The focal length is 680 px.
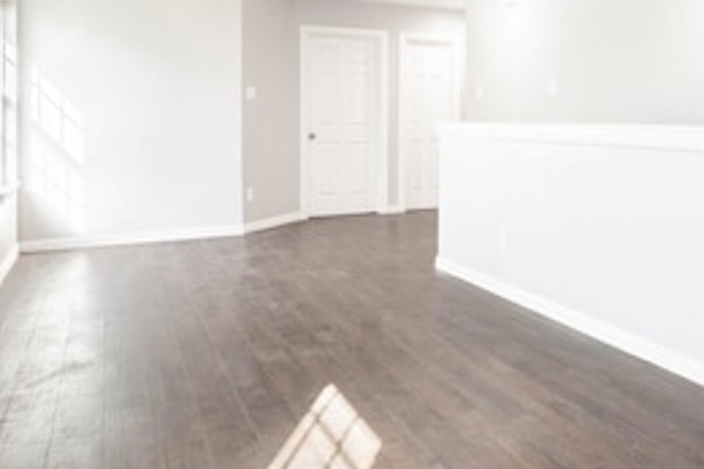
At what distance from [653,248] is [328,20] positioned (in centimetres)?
560

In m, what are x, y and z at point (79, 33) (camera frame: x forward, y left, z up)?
(6.56, 2.25, 1.80)

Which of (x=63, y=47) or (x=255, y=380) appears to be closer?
(x=255, y=380)

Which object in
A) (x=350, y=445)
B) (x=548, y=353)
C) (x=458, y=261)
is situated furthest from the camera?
(x=458, y=261)

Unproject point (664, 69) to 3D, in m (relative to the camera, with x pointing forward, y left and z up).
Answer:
(4.35, -2.21, 1.15)

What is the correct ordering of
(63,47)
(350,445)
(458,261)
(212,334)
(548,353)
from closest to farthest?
1. (350,445)
2. (548,353)
3. (212,334)
4. (458,261)
5. (63,47)

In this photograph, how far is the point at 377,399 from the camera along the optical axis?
304 centimetres

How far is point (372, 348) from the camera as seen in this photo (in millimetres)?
3672

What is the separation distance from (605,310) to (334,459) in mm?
1621

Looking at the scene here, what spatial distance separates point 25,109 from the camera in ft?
21.7

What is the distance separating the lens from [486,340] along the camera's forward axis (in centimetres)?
361

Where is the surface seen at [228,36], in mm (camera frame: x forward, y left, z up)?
(6937, 1111, 1955)

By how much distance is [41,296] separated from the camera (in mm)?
5268

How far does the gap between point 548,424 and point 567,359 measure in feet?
2.27

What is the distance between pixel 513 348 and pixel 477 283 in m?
1.26

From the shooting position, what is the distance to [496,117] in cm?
665

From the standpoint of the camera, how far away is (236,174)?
7224mm

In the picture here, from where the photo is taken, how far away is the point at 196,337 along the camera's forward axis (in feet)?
13.5

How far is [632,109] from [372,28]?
3956mm

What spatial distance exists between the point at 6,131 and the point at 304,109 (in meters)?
2.72

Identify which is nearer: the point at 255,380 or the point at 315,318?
the point at 255,380

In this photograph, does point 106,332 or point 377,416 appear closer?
point 377,416

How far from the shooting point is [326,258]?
5943 millimetres
